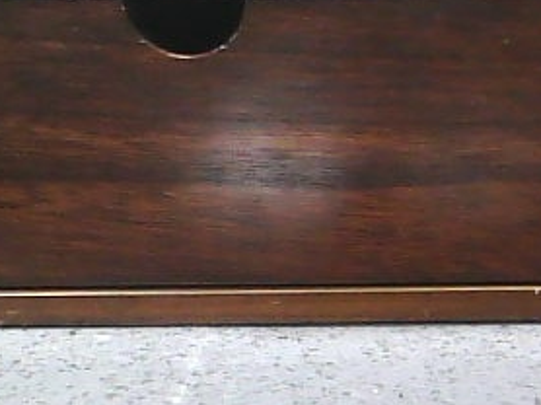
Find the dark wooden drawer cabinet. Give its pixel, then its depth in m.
(504, 106), 0.318 m
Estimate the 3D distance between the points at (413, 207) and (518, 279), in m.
0.046
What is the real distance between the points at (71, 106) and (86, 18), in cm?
2.9
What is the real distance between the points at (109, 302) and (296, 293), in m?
0.067
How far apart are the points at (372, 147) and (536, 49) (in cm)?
6.2
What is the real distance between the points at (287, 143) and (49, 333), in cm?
11.1
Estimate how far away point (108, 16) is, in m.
0.309
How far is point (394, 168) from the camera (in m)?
0.328
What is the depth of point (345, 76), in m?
0.316
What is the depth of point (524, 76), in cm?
31.5
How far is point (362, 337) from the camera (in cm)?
34.8
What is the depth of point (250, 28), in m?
0.311
